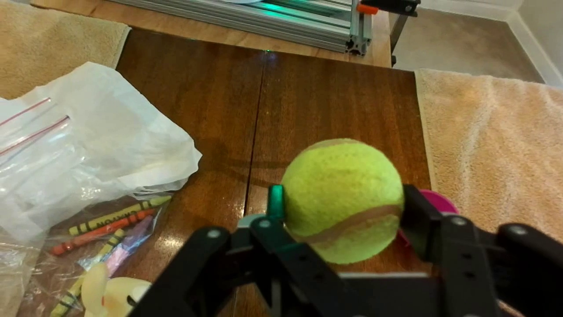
Euclidean distance pixel <368, 94> to the ball at <343, 194> ... 32 centimeters
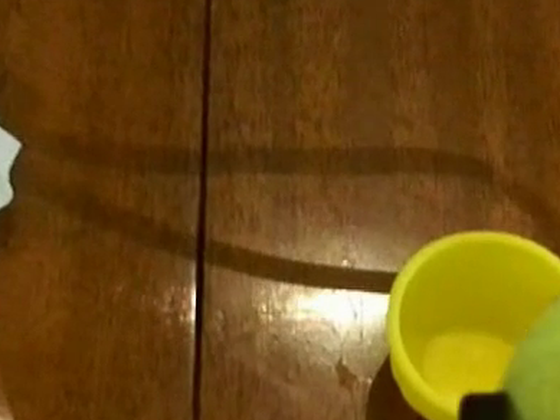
Euclidean distance pixel <85, 350> to the yellow cup at <461, 341> ... 11 centimeters
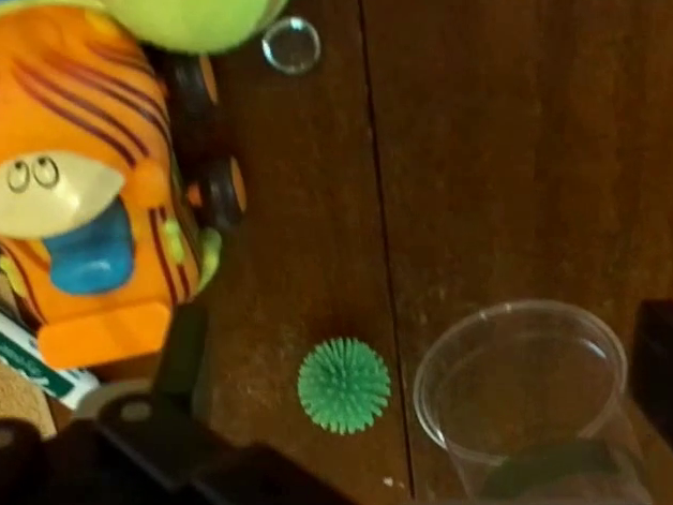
Euclidean distance the orange toy car at <36, 107> to the spiky green ball at <344, 384> ... 17 centimeters
